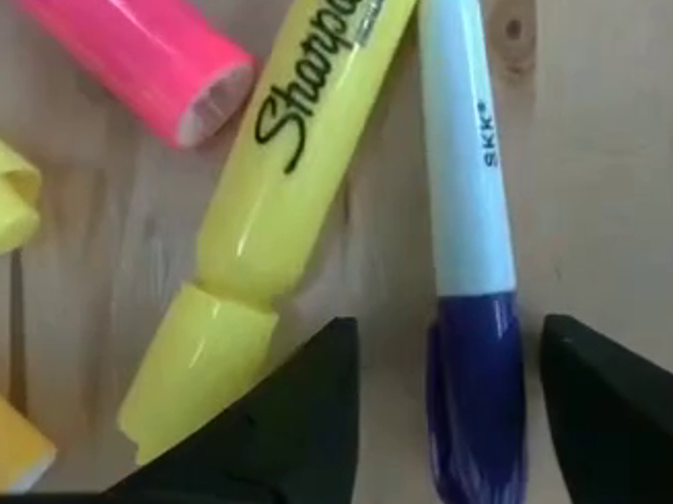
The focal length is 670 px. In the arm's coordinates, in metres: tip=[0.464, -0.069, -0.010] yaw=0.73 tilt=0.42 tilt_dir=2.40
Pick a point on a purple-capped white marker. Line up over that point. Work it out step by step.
Purple-capped white marker: pixel (470, 367)
Spot straight below the gripper: (462, 353)
Offset right in the image ~ 0.001 m
Offset up in the image ~ -0.001 m
Image right, in the arm's axes = (cos(yaw), sin(yaw)) = (cos(0.73), sin(0.73)) = (0.745, 0.667)
Image up, in the arm's axes = (-sin(yaw), cos(yaw)) = (-0.667, 0.745)
Move = offset right * image right + offset up * image up = 0.001 * (0.745, 0.667) + (-0.001) * (-0.667, 0.745) = (0.001, 0.000) m
Target = tip + move = (0.464, -0.069) + (0.001, 0.000) = (0.465, -0.069) m
Distance to move = sqrt(0.001**2 + 0.000**2) = 0.001 m
Lined up already (within 0.02 m)? 0.001 < 0.02, so yes
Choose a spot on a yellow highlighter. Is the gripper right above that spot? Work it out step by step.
Yellow highlighter: pixel (291, 128)
Spot straight below the gripper: (462, 353)
Offset right in the image ~ -0.024 m
Offset up in the image ~ 0.032 m
Image right, in the arm's axes = (cos(yaw), sin(yaw)) = (cos(0.73), sin(0.73)) = (0.745, 0.667)
Image up, in the arm's axes = (-sin(yaw), cos(yaw)) = (-0.667, 0.745)
Move = offset right * image right + offset up * image up = -0.024 * (0.745, 0.667) + 0.032 * (-0.667, 0.745) = (-0.039, 0.008) m
Target = tip + move = (0.464, -0.069) + (-0.039, 0.008) = (0.425, -0.061) m
Distance to move = sqrt((-0.039)**2 + 0.008**2) = 0.040 m
Lined up (within 0.02 m)? 0.040 >= 0.02, so no
